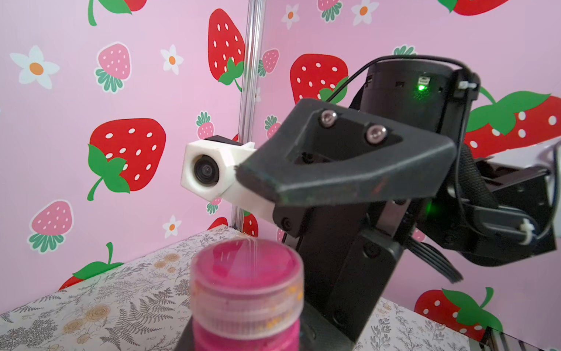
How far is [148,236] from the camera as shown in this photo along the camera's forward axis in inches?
25.78

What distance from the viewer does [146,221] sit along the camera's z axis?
0.64 metres

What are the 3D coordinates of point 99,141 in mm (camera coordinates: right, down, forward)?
(-396, -69, 503)

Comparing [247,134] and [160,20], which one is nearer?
[160,20]

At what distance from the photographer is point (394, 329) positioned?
54.9 centimetres

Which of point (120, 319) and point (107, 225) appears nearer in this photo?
point (120, 319)

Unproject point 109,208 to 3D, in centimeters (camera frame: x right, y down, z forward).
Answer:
(-40.6, 7.3, 54.9)

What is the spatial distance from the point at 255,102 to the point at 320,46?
264 millimetres

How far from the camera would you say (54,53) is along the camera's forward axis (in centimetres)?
40.9

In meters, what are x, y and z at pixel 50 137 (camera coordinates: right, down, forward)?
(-0.439, -0.067, 0.430)

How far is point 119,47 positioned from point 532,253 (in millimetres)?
664

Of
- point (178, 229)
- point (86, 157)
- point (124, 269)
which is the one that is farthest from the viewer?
point (178, 229)

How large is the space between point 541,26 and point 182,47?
725 mm

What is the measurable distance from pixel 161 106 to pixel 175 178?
193mm

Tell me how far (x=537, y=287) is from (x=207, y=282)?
74.3 centimetres

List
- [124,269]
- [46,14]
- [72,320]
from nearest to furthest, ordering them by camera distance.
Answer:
[46,14] < [72,320] < [124,269]

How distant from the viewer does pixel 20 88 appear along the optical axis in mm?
381

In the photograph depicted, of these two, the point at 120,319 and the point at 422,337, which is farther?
the point at 422,337

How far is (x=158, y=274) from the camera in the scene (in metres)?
0.59

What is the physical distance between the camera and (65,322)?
1.376 feet

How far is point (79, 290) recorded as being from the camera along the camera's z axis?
498mm

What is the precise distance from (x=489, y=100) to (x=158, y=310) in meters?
0.77

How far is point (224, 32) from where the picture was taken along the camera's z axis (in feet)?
2.37
